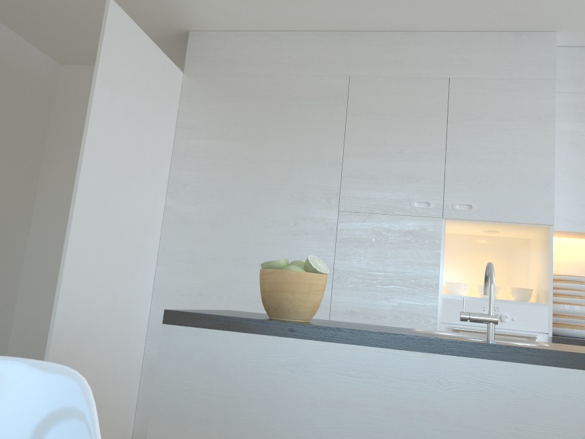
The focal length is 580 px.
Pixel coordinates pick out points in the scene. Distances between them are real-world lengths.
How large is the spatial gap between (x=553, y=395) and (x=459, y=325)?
6.06 feet

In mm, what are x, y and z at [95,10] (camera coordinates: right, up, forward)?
(-1262, 1337, 3662)

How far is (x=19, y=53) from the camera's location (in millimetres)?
4211

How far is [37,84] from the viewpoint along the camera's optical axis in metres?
4.43

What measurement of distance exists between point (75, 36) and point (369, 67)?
2144 millimetres

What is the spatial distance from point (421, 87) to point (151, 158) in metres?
1.67

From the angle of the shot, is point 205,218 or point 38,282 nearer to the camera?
point 205,218

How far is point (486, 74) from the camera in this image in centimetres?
337

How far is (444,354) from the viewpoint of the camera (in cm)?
148

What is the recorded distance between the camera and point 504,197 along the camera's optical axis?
325 centimetres

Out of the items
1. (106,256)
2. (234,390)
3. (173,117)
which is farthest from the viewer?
(173,117)

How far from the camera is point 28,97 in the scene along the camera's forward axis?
434cm

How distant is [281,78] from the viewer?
3630 millimetres

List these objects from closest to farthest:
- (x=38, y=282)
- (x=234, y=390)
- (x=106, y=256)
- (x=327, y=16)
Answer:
1. (x=234, y=390)
2. (x=106, y=256)
3. (x=327, y=16)
4. (x=38, y=282)

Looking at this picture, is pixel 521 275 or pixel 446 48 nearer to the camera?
pixel 446 48

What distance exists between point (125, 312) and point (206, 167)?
999 mm

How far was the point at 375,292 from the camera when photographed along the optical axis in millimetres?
3314

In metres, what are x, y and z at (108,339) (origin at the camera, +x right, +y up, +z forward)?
(-0.97, -0.63, 3.11)

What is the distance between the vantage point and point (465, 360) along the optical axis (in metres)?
1.47

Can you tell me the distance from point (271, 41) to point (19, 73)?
6.39 feet

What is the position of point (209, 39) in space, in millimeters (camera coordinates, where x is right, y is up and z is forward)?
(-549, 1188, 3774)

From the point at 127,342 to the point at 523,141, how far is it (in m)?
2.52

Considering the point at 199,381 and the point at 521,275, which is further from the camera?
the point at 521,275
